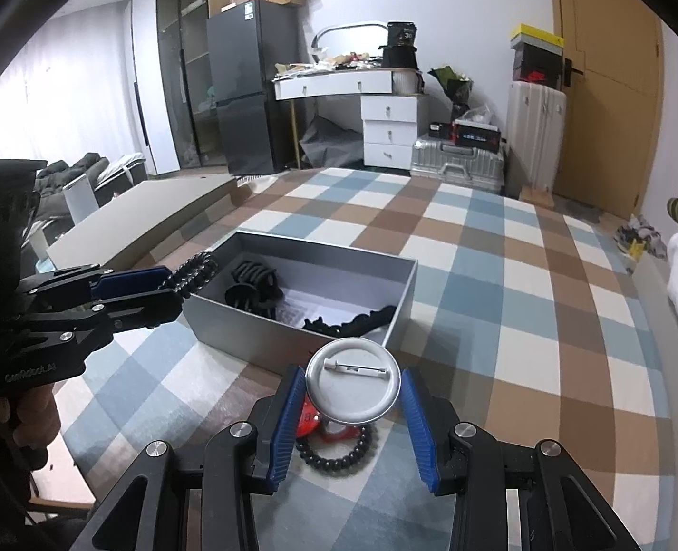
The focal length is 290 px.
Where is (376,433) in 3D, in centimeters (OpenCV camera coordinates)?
(2.4, 10.7, 17.6)

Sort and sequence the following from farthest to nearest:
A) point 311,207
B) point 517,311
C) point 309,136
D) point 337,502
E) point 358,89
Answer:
point 309,136
point 358,89
point 311,207
point 517,311
point 337,502

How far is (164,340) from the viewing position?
10.11 inches

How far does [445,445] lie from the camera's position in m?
0.07

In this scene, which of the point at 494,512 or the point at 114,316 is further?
the point at 114,316

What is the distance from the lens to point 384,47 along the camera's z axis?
1323 millimetres

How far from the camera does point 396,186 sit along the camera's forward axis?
53.4cm

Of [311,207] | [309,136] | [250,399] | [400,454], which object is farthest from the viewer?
[309,136]

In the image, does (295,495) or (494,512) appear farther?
(295,495)

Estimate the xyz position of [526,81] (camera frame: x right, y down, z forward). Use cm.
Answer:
(98.3, -108.5, 108.4)

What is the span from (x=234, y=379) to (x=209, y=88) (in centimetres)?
260.8

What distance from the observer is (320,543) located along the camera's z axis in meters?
0.12

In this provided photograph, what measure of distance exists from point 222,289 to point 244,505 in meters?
0.25

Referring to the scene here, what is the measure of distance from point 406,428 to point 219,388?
14.8cm

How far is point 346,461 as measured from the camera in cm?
15.6

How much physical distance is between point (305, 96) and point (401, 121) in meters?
0.65

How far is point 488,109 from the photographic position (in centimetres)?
133.3

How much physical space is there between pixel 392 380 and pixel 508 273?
0.26 metres

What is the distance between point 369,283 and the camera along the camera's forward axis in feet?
0.84

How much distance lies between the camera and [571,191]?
154.7 cm

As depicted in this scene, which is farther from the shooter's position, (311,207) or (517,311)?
(311,207)

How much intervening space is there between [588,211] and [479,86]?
1131 mm

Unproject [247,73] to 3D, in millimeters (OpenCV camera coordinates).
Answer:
(-660, -1433, 1643)
